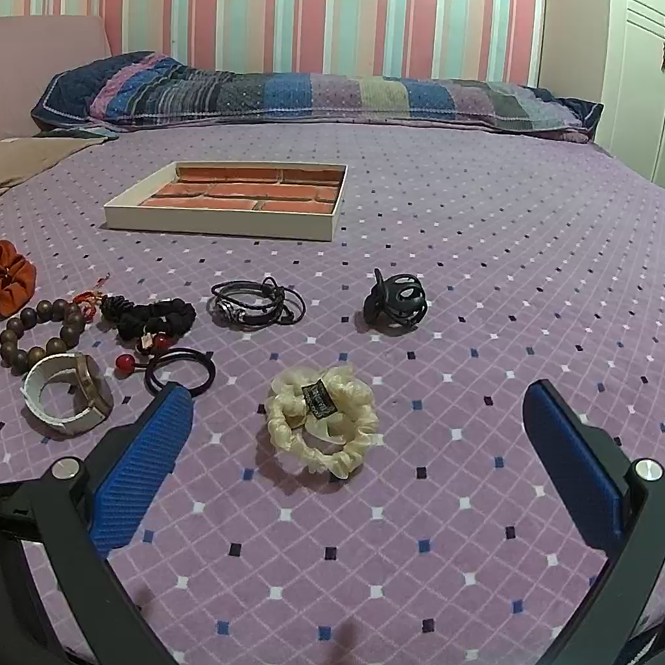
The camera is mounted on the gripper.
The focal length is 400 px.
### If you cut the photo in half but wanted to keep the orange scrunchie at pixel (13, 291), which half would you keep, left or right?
left

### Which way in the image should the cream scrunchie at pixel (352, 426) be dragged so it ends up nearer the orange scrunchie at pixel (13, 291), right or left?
left

